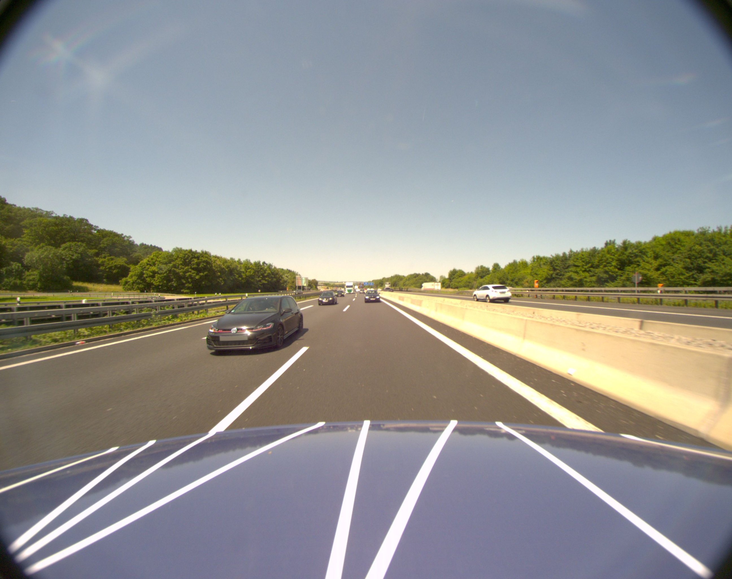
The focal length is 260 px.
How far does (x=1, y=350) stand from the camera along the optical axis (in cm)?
779

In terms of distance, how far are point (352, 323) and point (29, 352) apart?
35.0 feet

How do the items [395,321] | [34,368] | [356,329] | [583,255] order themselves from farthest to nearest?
[583,255] → [395,321] → [356,329] → [34,368]

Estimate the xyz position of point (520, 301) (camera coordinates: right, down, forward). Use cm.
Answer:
(1245, 76, 2085)

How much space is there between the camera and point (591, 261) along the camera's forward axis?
60.7 meters

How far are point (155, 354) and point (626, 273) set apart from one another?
74.0 metres

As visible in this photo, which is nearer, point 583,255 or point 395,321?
point 395,321

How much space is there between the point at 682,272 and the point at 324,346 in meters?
67.4

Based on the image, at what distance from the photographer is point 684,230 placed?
5696 cm

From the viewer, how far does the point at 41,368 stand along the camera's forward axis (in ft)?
20.6

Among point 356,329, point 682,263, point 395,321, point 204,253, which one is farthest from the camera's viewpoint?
point 204,253

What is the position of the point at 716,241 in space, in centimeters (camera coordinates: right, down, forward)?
(5750, -830, 4237)

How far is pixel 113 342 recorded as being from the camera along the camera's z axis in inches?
372

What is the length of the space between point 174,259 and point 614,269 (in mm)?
109756

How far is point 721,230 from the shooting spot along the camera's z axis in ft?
146

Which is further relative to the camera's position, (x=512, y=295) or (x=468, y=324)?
(x=512, y=295)

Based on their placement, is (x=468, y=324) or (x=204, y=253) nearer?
(x=468, y=324)

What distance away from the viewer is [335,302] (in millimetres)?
27287

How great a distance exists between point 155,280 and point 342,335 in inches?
3472

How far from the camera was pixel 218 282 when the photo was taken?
75.0 meters

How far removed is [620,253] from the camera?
5438 cm

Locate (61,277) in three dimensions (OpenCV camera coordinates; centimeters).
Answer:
(-9518, -456, 7996)

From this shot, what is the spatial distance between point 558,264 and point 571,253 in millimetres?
4242
